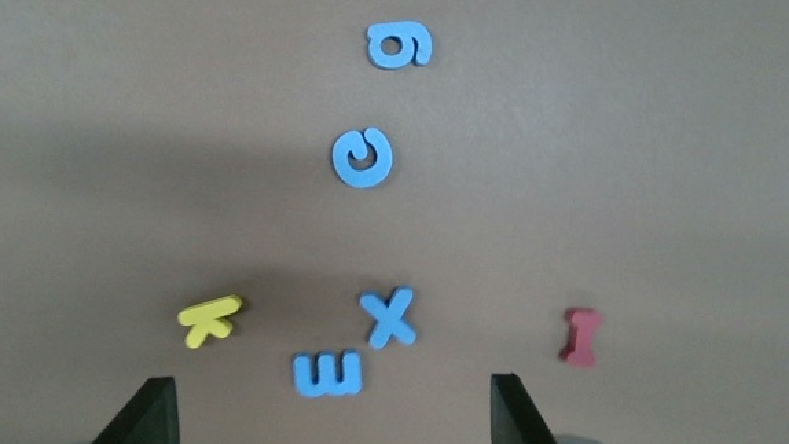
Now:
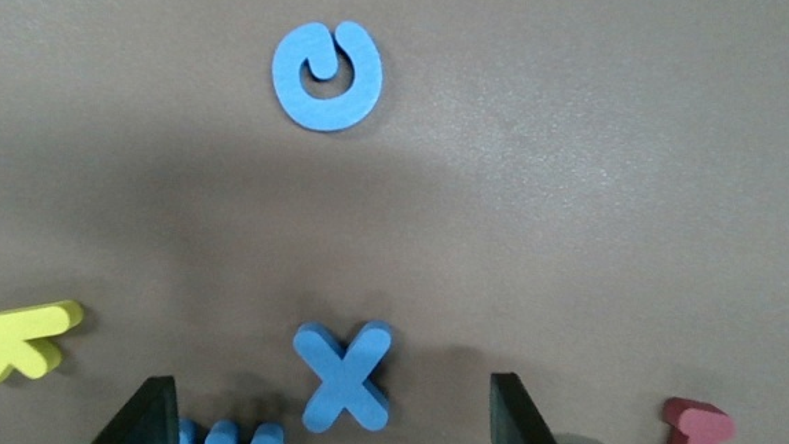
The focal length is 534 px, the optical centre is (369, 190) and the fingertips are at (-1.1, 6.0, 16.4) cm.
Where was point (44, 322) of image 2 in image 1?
[224, 307]
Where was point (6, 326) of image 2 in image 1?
[204, 311]
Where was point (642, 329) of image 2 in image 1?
[549, 271]
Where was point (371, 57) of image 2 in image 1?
[385, 145]
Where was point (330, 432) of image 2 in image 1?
[385, 347]
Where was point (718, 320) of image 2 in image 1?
[590, 261]
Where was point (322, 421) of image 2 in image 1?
[380, 342]
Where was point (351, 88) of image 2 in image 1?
[376, 163]
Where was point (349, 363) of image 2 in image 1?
[392, 310]
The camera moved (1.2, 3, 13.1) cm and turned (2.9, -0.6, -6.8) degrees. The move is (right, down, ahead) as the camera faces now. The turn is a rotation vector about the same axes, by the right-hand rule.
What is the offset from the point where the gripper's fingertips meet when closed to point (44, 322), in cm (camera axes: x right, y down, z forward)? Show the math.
In image 1: (224, 307)
Lens distortion: small
Without the rotation = (224, 307) rotated by (-2.9, 0.6, 6.8) degrees = (214, 317)
Disparity in x = 214 - 44 = 170 px
Pixels from centre = 214 - 369 = -155 px
Depth = (focal length × move right - pixels from centre × move ahead) / disparity = (534 × 1.2 - (-155) × 13.1) / 170 = (640.8 - (-2030.5)) / 170 = 2671.3 / 170 = 15.7 cm
Right of the camera = (x - centre x) × depth / focal length = (44 - 369) × 15.7 / 534 = -9.6 cm
Down from the camera = (y - centre y) × depth / focal length = (322 - 190) × 15.7 / 534 = 3.9 cm
Offset = (right, down, depth) - fingertips = (-9.6, 3.9, 15.7) - (-1.1, 6.0, 16.4) = (-8.5, -2.1, -0.7) cm
Between the fingers? no
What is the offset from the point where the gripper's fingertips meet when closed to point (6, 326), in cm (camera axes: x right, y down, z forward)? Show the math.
In image 1: (204, 311)
Lens distortion: small
Without the rotation = (204, 311) rotated by (-2.9, 0.6, 6.8) degrees = (193, 319)
Disparity in x = 193 - 6 = 187 px
Pixels from centre = 193 - 369 = -176 px
Depth = (focal length × move right - pixels from centre × move ahead) / disparity = (534 × 1.2 - (-176) × 13.1) / 187 = (640.8 - (-2305.6)) / 187 = 2946.4 / 187 = 15.8 cm
Right of the camera ≈ -10.9 cm
Down from the camera ≈ 4.1 cm
Offset = (right, down, depth) - fingertips = (-10.9, 4.1, 15.8) - (-1.1, 6.0, 16.4) = (-9.8, -1.9, -0.6) cm
Between the fingers? no
